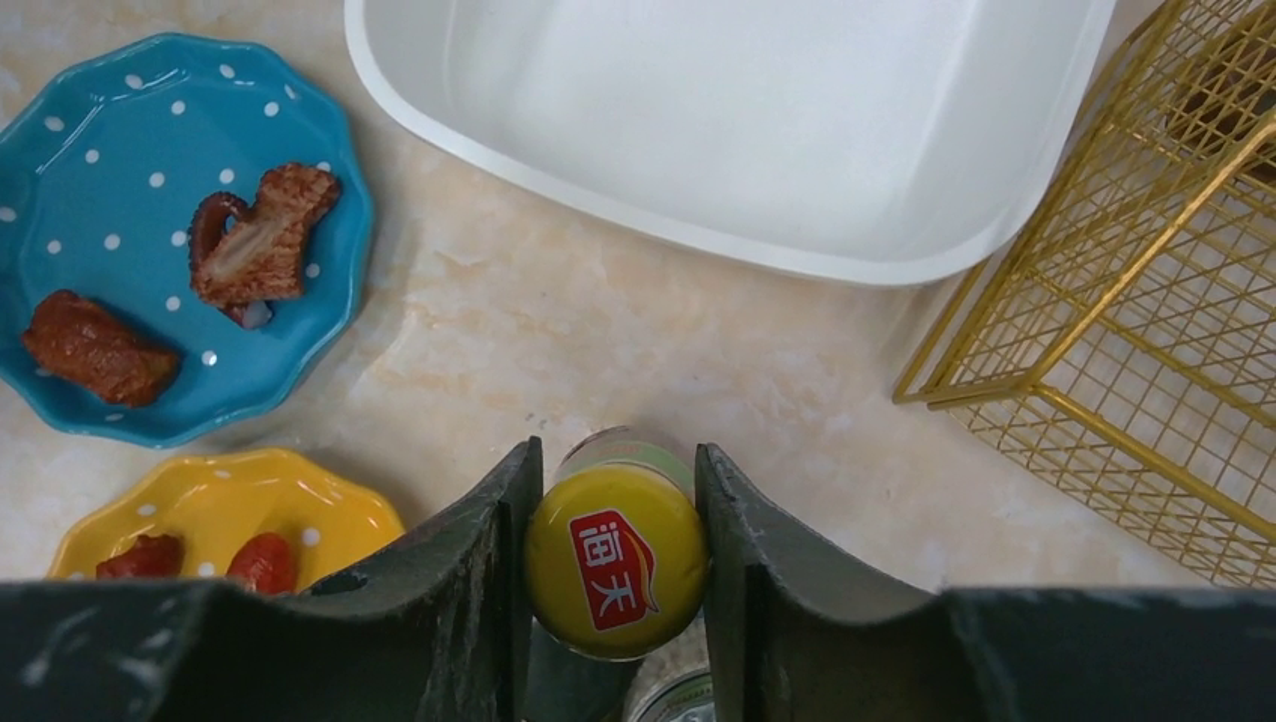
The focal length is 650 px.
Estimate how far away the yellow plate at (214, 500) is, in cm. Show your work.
Physical size ~ 13.7 cm
Edge pixels: (98, 510), (400, 523)
Size in the image = sqrt((400 - 98)**2 + (523 - 510)**2) = 302 px
Depth = focal length * physical size / size in the image = 650 * 13.7 / 302 = 29.5 cm
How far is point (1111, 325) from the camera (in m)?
0.29
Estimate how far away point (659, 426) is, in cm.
30.2
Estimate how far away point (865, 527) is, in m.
0.29
